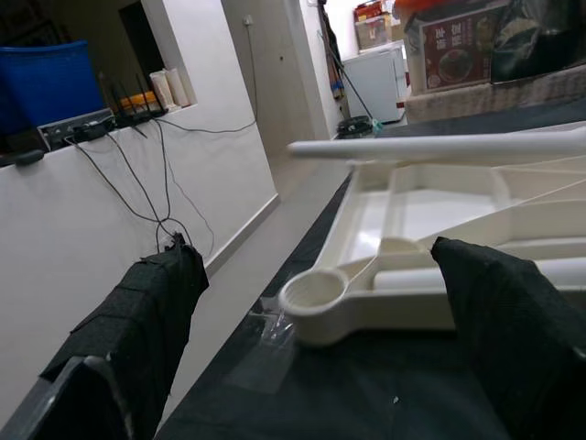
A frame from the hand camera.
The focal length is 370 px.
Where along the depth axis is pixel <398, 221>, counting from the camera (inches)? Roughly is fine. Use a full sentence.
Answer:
Measured from the camera, pixel <398, 221> is 15 in away.
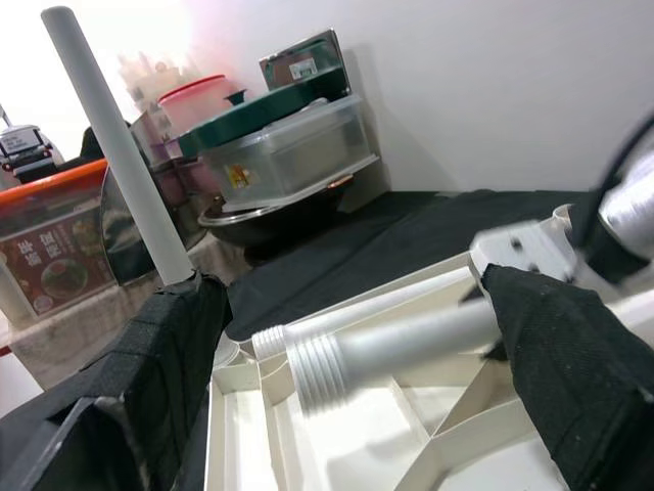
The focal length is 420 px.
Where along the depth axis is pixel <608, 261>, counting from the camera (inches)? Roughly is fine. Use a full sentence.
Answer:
Measured from the camera, pixel <608, 261> is 10 in away.
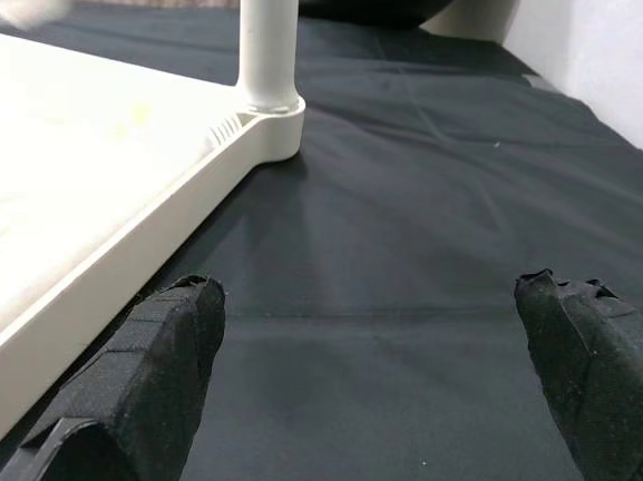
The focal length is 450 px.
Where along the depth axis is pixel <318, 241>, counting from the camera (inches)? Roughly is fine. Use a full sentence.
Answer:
Measured from the camera, pixel <318, 241> is 10 in away.
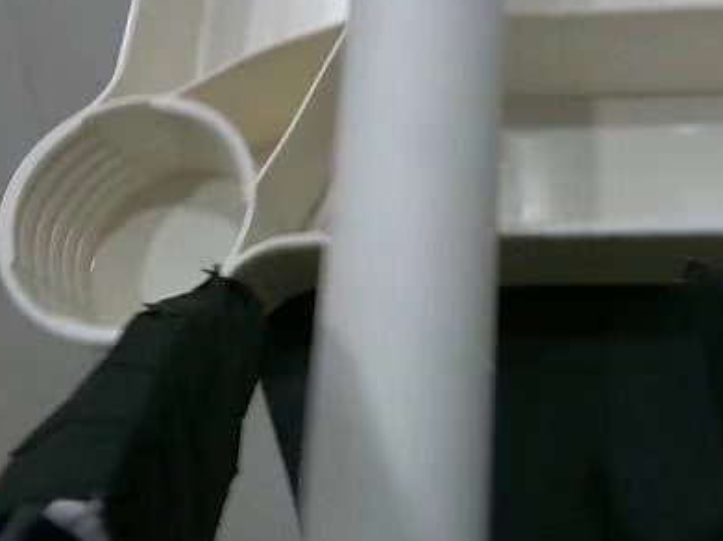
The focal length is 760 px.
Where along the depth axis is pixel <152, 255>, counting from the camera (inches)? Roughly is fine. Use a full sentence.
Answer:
Measured from the camera, pixel <152, 255> is 9 in away.
